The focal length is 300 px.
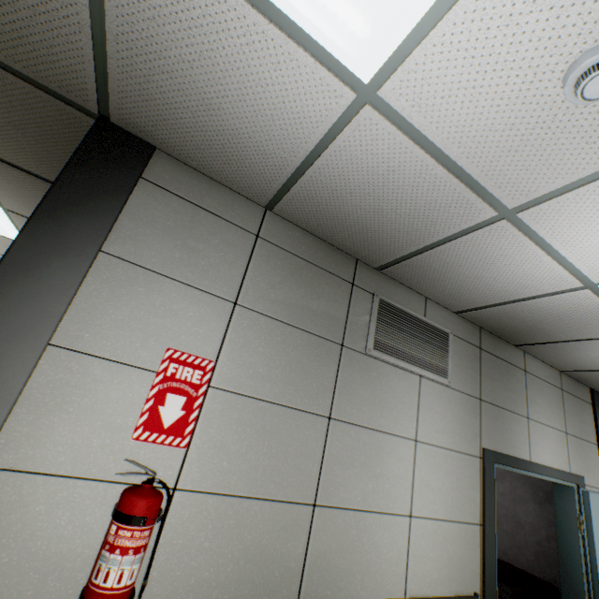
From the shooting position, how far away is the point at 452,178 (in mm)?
1475

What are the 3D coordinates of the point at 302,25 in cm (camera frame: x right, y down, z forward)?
(1, -95, 104)

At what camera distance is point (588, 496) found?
10.3 feet

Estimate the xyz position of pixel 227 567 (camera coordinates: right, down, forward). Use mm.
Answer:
(-351, 1314, 1468)

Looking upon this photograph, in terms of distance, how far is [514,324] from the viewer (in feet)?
9.06

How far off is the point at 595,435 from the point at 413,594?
351 cm

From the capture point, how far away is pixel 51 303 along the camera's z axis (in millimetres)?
1328

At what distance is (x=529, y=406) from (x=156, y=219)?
387 cm

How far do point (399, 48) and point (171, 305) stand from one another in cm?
149

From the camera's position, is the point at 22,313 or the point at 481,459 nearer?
the point at 22,313

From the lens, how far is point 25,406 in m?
1.24

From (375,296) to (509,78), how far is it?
1.51 m

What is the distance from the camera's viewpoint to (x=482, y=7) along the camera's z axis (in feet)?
2.96

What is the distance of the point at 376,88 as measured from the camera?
1188 mm

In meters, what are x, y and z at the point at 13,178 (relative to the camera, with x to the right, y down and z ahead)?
(-2.28, -0.97, 2.38)

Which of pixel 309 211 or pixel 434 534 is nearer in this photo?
pixel 309 211

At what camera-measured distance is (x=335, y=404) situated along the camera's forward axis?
198cm

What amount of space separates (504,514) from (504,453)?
2534mm

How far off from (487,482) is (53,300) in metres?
3.30

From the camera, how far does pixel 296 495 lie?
5.62 ft

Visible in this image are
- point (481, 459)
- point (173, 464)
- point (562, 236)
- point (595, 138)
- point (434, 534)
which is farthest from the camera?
point (481, 459)

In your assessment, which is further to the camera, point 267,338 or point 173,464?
point 267,338

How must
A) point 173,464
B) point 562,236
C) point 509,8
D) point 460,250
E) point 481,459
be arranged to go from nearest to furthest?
point 509,8 → point 173,464 → point 562,236 → point 460,250 → point 481,459
